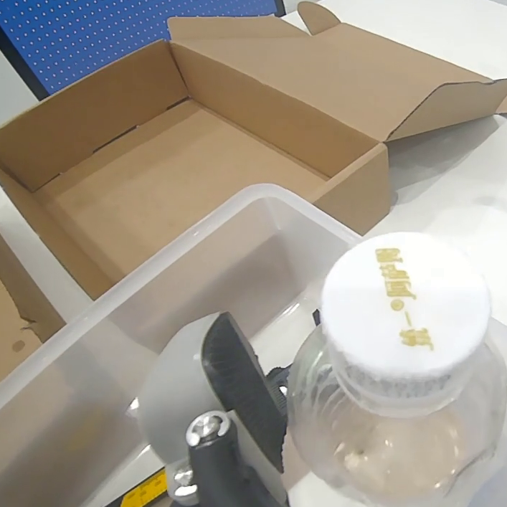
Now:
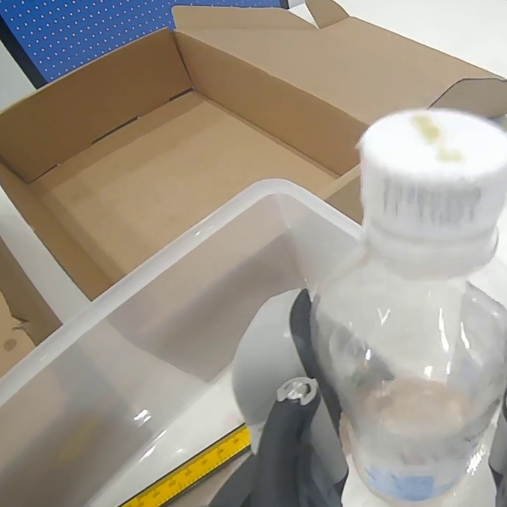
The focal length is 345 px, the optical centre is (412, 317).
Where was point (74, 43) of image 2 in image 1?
[73, 52]
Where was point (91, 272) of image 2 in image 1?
[94, 275]
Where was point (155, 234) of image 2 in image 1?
[155, 238]
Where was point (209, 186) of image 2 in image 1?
[205, 192]
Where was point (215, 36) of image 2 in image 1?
[209, 47]
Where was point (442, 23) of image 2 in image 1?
[431, 26]
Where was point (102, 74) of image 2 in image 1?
[101, 85]
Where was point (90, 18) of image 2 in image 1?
[89, 27]
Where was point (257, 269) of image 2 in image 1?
[250, 269]
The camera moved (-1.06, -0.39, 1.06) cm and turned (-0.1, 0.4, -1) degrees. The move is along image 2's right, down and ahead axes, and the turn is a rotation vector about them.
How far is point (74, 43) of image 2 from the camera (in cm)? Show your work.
Same point in image 1: (73, 52)
Lens distortion: too large to triangulate
Depth ≈ 148.2 cm
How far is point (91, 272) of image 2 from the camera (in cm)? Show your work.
Same point in image 1: (94, 275)
Lens distortion: too large to triangulate
Depth ≈ 23.5 cm
